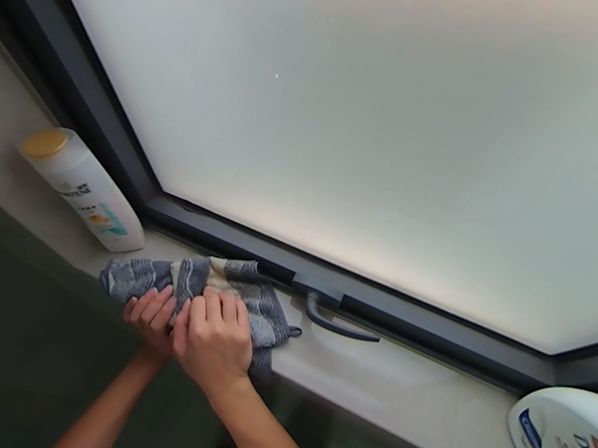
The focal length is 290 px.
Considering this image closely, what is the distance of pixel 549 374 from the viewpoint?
0.35m

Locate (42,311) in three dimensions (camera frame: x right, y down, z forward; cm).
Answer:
(-90.2, 30.9, 100.6)

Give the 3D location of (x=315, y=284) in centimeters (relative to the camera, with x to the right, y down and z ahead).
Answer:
(2.3, 8.6, 40.4)

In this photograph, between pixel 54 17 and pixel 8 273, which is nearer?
pixel 54 17

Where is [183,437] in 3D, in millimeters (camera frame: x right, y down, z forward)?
(-215, 400, 535)

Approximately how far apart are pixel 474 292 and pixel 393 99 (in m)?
0.39

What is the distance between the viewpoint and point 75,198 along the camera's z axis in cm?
35.8

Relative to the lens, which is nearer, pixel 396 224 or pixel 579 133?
pixel 579 133

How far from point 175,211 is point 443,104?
0.53 meters

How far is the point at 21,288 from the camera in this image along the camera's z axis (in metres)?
0.93

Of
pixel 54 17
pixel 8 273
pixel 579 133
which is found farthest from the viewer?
pixel 8 273

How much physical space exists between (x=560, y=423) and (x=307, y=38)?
2.081 ft

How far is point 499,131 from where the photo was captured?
19.62 inches

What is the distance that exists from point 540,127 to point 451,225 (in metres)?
0.20

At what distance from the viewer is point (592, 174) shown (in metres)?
0.40

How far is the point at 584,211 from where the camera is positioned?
39.5 cm

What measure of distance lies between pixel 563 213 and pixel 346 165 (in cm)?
37.4

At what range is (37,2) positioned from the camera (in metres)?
0.25

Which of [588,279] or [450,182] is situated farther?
[450,182]

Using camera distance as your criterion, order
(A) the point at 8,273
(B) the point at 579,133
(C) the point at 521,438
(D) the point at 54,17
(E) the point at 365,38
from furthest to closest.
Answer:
(A) the point at 8,273
(E) the point at 365,38
(B) the point at 579,133
(C) the point at 521,438
(D) the point at 54,17

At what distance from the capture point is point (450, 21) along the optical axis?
0.50 metres

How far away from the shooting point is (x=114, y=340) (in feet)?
3.93

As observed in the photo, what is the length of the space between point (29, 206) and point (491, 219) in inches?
34.67
